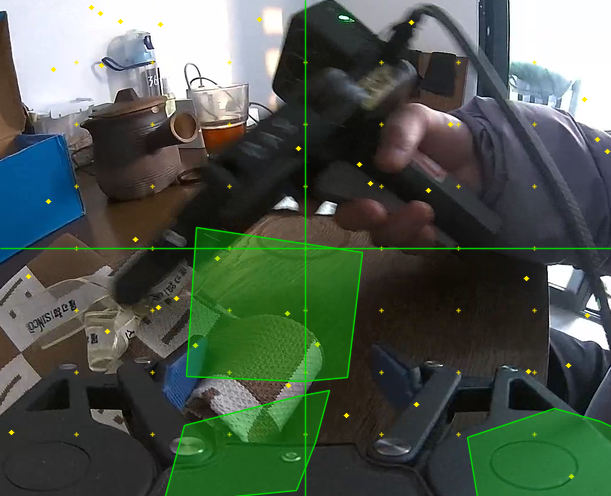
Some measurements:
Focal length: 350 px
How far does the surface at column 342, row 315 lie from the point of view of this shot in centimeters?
20.7 cm
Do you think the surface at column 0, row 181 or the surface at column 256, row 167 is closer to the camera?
the surface at column 256, row 167
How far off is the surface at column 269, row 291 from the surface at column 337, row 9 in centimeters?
18.2 cm
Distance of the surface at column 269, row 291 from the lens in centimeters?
22.4 cm
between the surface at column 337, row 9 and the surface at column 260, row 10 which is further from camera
the surface at column 260, row 10
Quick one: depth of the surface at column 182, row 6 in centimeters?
67.7 cm
